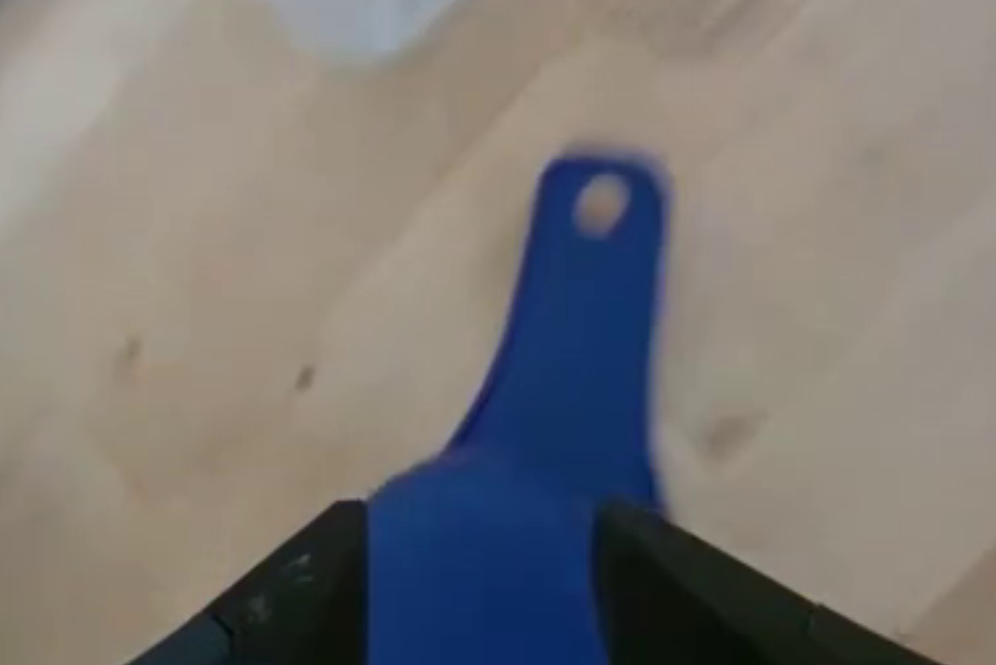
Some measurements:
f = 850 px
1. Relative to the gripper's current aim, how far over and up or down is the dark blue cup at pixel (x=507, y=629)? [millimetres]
right: 8 millimetres, down: 37 millimetres
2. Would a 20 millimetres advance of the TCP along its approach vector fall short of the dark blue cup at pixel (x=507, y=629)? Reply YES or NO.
YES
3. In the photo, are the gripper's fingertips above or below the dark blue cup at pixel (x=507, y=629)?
above
